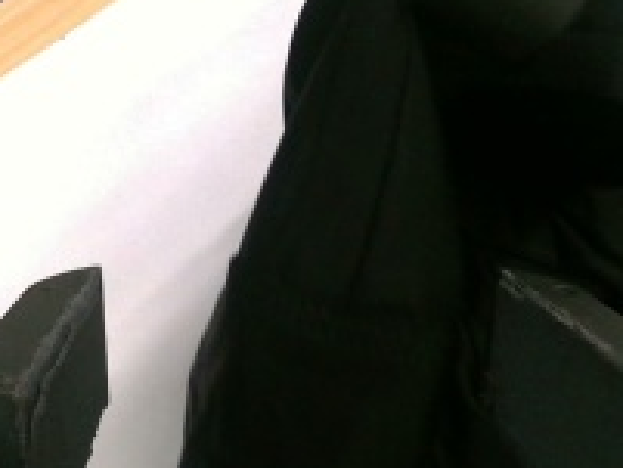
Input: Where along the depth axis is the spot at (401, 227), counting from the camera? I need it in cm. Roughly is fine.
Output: 10 centimetres
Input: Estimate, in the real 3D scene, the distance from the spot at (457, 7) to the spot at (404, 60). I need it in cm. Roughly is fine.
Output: 1 centimetre
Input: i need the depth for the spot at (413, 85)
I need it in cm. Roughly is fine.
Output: 10 centimetres
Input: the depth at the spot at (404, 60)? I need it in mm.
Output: 95 millimetres
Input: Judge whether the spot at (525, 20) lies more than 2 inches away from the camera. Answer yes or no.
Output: yes
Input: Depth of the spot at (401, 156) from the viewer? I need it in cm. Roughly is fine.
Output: 10 centimetres
